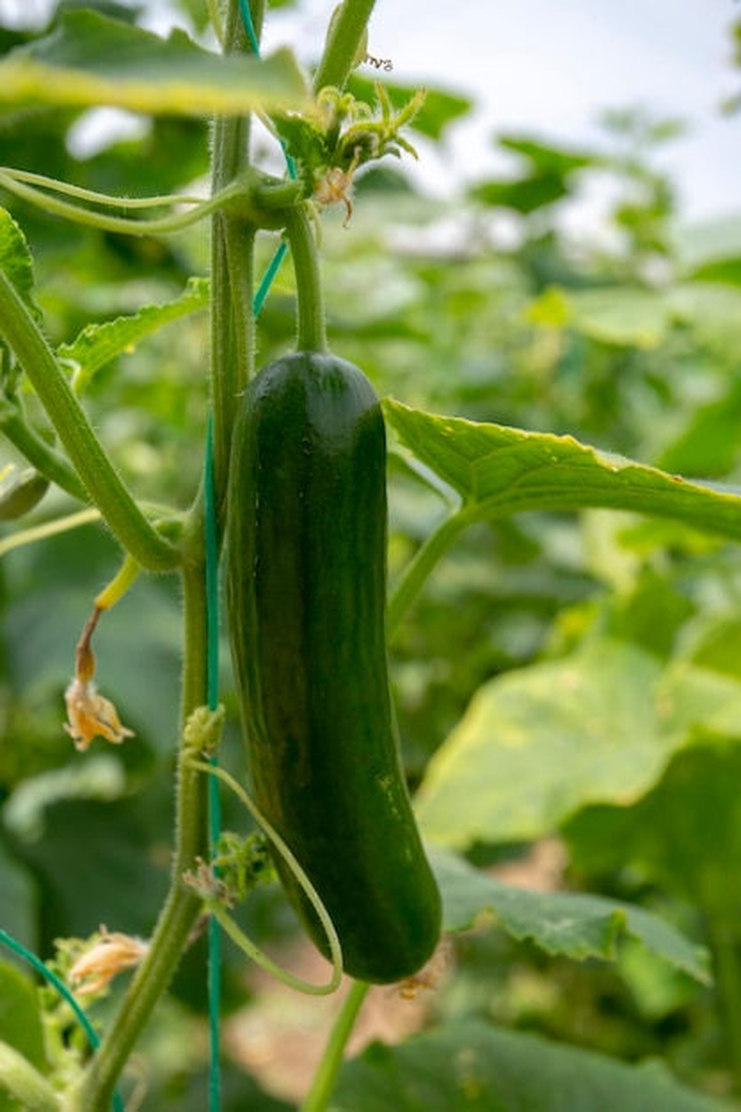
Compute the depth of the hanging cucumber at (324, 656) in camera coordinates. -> 0.497 meters
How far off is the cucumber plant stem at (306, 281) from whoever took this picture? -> 0.496 meters
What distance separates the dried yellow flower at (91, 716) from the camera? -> 0.538 meters
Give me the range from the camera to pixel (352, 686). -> 0.504 meters
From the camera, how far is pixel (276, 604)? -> 0.496 meters
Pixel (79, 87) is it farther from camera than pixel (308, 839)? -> no
